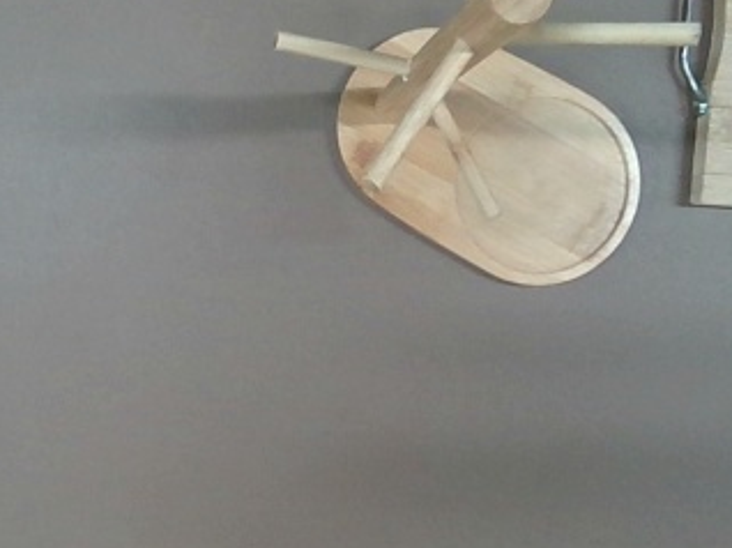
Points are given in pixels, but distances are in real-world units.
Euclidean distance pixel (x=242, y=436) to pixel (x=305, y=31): 28.5 cm
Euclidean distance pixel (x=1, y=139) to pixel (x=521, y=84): 35.9 cm
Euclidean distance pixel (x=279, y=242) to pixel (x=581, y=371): 23.5 cm
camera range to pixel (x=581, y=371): 66.2 cm
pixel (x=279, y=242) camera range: 62.8 cm
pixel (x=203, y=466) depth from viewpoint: 62.5 cm
